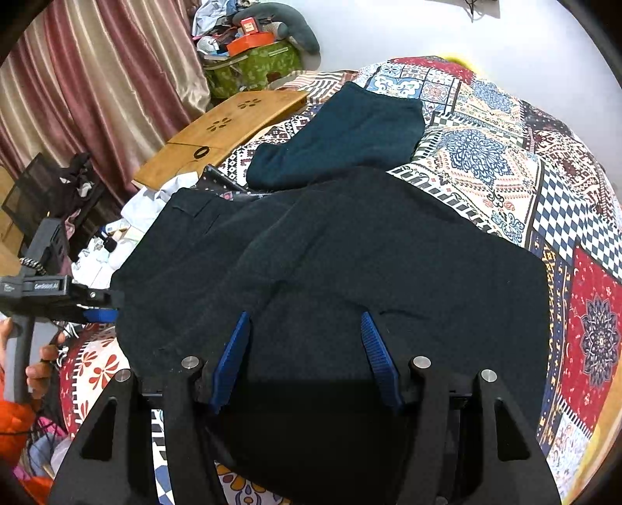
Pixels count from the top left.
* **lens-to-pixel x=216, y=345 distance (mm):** 88
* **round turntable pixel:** Round turntable not found
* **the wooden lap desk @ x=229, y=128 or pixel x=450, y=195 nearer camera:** pixel x=450, y=195
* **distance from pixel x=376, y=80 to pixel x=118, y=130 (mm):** 1403
